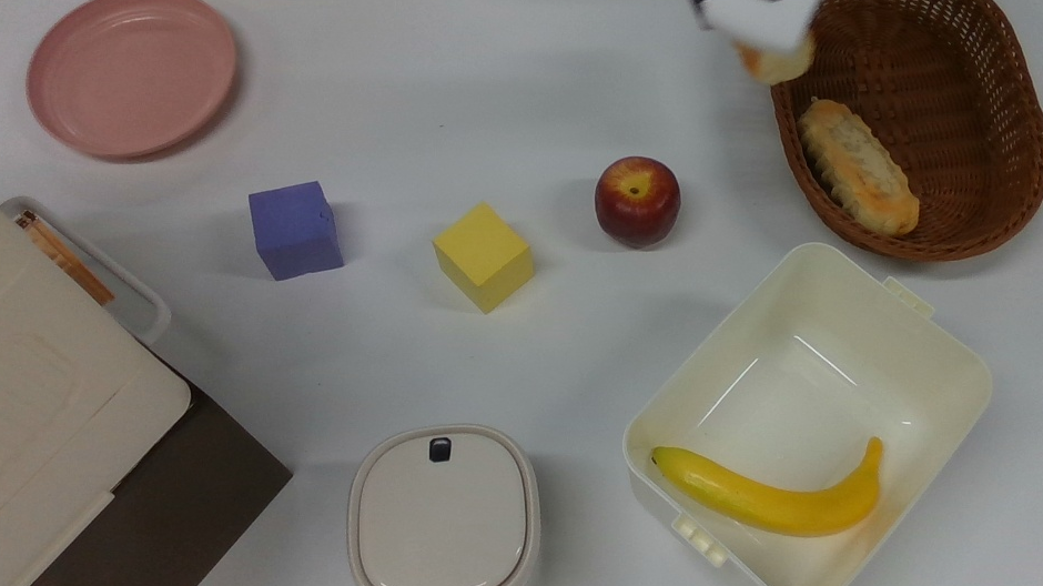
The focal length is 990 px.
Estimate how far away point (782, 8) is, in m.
0.606
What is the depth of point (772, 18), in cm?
60.8
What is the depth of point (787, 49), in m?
0.613
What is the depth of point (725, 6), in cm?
61.1
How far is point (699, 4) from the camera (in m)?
0.729
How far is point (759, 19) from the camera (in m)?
0.609
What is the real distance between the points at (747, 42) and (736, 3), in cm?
2.5
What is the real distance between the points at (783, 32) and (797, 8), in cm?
1.6
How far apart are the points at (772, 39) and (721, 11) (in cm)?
3.6
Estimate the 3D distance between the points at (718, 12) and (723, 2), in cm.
0.7
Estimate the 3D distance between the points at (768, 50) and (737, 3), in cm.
3.5
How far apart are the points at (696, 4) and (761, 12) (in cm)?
13.2
